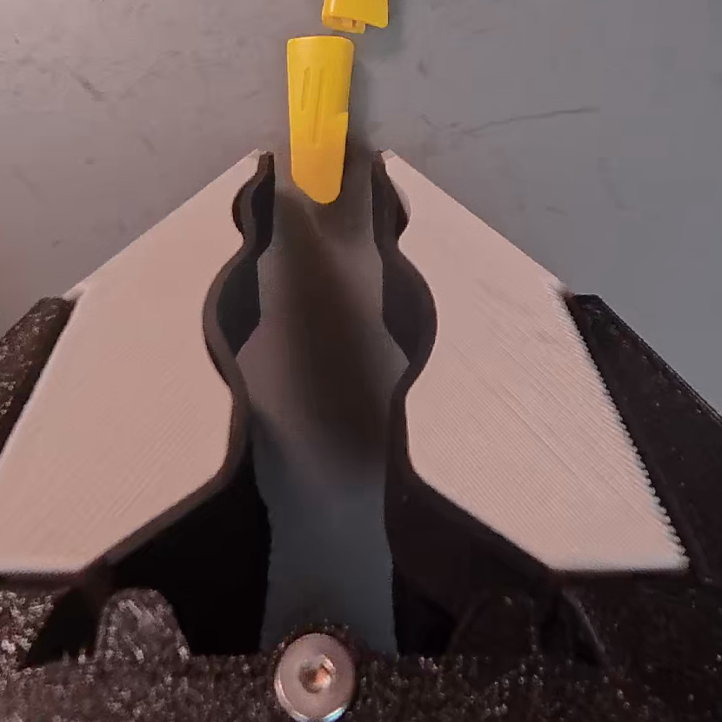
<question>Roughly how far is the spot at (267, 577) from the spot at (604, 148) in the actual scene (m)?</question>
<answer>Approximately 0.117 meters.</answer>
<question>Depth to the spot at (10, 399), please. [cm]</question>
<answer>Approximately 8.1 centimeters.</answer>
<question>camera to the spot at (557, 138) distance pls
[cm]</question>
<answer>Somewhere near 15.5 centimeters.</answer>
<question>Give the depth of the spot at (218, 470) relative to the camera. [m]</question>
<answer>About 0.074 meters.</answer>
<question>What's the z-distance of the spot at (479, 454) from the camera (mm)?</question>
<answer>About 78 millimeters.</answer>
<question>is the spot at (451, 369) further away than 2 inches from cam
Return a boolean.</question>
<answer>True</answer>
